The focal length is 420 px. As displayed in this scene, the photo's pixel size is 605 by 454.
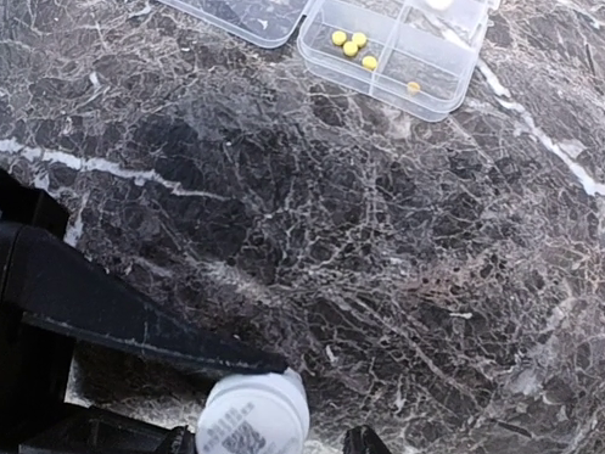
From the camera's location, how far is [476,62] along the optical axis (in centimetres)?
15.6

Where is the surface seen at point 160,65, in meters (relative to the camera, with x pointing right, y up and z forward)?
(-0.061, 0.071, 0.166)

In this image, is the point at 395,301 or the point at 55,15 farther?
the point at 55,15

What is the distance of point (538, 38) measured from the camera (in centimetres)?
15.5

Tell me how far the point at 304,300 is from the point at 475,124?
9.5 centimetres

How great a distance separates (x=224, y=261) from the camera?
0.153 metres

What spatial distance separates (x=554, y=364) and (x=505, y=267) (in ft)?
0.148

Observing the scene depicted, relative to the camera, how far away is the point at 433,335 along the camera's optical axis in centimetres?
14.4

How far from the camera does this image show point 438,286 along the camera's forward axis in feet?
0.479

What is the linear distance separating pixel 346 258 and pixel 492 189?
63 millimetres

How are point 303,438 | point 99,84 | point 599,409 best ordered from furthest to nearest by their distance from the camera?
point 99,84 > point 599,409 > point 303,438

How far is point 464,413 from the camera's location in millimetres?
139

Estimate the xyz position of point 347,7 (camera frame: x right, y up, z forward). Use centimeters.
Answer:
(2.0, 9.1, 15.8)

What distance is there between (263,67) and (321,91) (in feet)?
0.087

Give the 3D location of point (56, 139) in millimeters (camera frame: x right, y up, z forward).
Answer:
(-112, 41, 166)

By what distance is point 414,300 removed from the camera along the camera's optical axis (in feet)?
0.479

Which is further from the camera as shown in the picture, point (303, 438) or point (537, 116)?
point (537, 116)

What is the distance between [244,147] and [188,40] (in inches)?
2.32

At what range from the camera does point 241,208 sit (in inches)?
6.10

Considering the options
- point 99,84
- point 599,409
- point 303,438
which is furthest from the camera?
point 99,84

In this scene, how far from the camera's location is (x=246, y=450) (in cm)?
8.5

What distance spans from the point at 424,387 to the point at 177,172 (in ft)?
0.411
